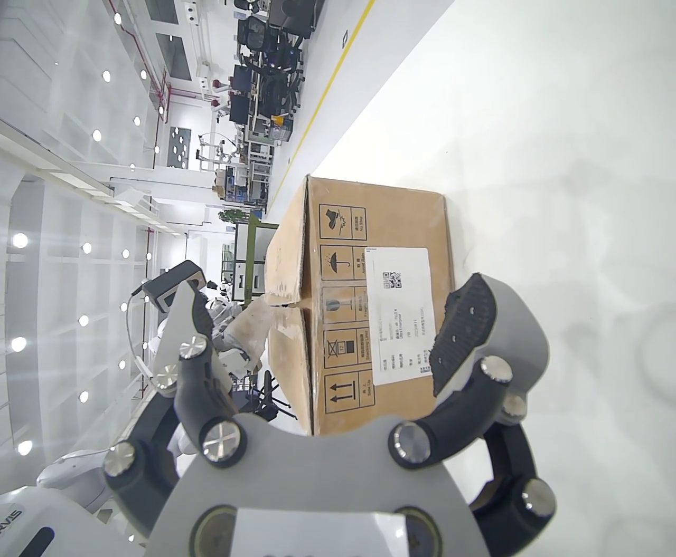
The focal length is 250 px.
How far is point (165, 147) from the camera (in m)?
5.858
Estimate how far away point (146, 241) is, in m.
6.365
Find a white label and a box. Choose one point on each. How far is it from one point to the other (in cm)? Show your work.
White label: pixel (402, 331), depth ≈ 24.6 cm
Box: pixel (360, 277), depth ≈ 23.4 cm
Gap across the image ≈ 6.9 cm
Depth gap = 24.6 - 23.4 = 1.2 cm
Distance = √(gap across the image² + depth gap²) = √(6.9² + 1.2²) = 7.0 cm
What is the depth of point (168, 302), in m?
0.293
